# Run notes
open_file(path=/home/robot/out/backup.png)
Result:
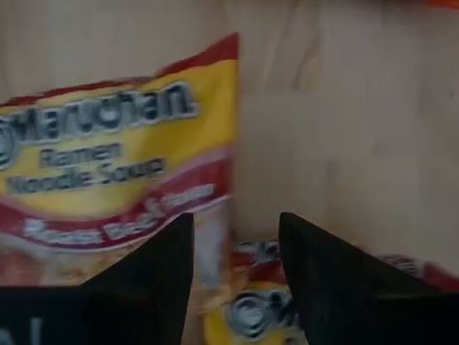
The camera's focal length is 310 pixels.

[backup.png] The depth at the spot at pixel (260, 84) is 160 mm.
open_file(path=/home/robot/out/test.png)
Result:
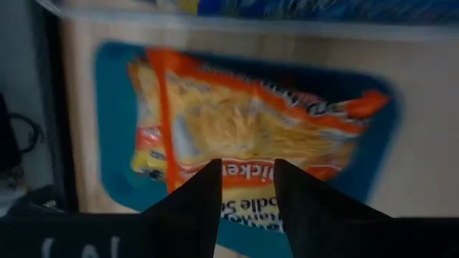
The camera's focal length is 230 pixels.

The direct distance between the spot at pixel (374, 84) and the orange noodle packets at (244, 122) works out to 94 mm.
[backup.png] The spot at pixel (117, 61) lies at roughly 159 mm from the camera.
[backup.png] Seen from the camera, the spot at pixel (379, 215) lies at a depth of 164 mm.
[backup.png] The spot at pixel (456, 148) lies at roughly 162 mm from the camera.
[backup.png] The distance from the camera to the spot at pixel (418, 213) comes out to 164 mm.
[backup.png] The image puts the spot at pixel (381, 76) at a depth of 160 mm.
